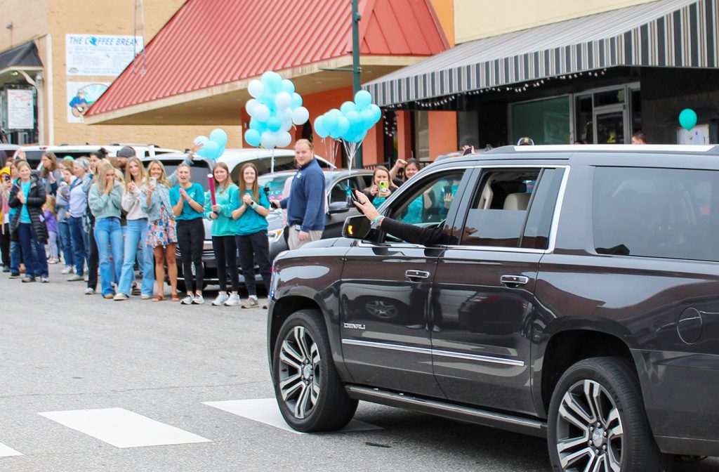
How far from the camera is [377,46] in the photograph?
21375mm

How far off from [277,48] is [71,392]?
53.1 ft

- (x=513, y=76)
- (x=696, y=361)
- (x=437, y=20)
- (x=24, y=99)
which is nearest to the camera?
(x=696, y=361)

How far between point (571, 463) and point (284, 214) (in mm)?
8716

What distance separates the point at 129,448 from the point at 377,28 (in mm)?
15816

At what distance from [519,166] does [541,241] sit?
56 cm

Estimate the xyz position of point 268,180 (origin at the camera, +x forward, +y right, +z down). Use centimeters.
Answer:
(1641, -132, -81)

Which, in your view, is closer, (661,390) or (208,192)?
(661,390)

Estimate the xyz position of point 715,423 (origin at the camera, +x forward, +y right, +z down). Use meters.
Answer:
(4.84, 1.53, 0.80)

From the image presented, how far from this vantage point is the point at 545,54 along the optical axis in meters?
15.7

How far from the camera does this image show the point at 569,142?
65.6 ft

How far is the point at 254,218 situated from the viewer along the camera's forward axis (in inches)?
559

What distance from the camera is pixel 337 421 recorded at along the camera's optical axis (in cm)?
724

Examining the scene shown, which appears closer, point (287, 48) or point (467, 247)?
point (467, 247)

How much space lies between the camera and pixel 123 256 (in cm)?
1628

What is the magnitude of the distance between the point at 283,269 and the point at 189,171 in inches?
320

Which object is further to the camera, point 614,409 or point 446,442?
point 446,442

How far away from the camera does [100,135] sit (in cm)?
4634

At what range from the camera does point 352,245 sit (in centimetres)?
709

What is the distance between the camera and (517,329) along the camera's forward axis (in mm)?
5691

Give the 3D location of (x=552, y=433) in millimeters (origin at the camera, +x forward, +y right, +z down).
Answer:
(5543, 950, 971)

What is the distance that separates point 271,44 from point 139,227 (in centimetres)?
994

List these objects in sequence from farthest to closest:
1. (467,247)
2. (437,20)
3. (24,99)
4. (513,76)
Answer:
(24,99)
(437,20)
(513,76)
(467,247)
